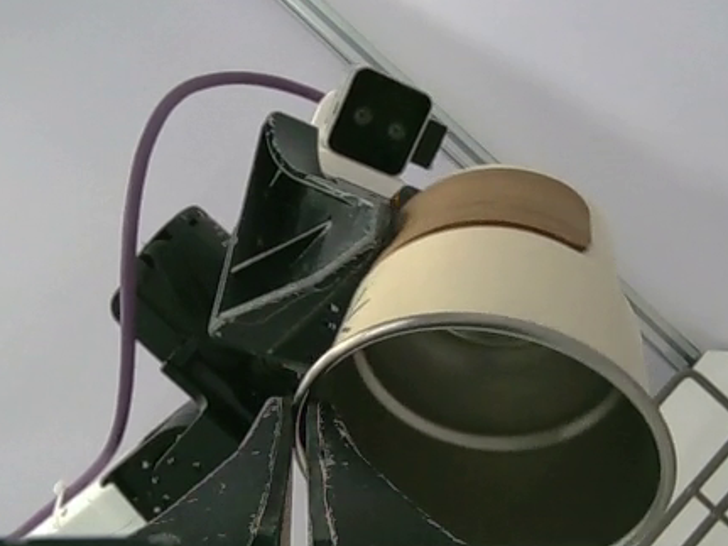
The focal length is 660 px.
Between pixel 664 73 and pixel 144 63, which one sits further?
pixel 144 63

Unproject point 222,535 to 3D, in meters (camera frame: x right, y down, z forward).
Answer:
(-0.016, 0.030, 0.072)

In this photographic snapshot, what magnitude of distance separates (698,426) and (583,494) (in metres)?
0.62

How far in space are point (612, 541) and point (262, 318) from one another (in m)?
0.12

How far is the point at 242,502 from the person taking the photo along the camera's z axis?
3.30 inches

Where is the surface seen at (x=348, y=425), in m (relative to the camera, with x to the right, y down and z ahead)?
(-0.004, 0.038, 0.162)

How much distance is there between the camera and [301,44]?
2.670 ft

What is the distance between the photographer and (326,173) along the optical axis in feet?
0.82

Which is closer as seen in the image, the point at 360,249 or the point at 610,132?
the point at 360,249

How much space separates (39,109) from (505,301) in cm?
79.2

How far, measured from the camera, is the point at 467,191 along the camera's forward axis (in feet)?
0.52

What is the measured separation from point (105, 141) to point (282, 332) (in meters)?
0.65

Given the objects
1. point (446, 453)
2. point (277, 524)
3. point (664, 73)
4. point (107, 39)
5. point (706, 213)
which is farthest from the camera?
point (107, 39)

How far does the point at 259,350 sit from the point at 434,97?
642 millimetres

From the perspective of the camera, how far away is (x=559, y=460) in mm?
162

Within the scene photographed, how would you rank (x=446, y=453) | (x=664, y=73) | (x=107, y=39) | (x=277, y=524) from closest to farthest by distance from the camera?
1. (x=277, y=524)
2. (x=446, y=453)
3. (x=664, y=73)
4. (x=107, y=39)

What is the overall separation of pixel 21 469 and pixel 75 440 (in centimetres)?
7.2

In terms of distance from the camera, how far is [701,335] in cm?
79.5

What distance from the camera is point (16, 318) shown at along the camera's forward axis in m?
0.75

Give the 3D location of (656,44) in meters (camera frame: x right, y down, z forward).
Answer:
(0.211, -0.165, 0.504)

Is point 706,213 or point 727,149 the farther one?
point 706,213

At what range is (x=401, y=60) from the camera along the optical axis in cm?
79.7

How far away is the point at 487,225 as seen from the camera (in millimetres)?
145
